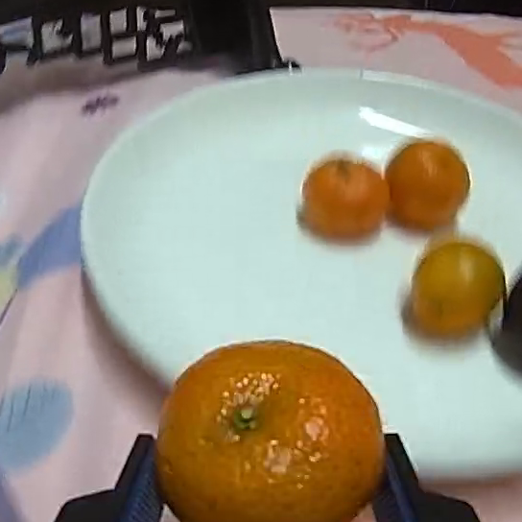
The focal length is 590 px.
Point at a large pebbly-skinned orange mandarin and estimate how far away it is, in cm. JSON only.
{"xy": [267, 431], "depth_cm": 9.9}
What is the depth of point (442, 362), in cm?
21.3
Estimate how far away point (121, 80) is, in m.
0.381
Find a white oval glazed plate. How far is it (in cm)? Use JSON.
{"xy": [198, 253], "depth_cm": 25.0}
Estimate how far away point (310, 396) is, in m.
0.104
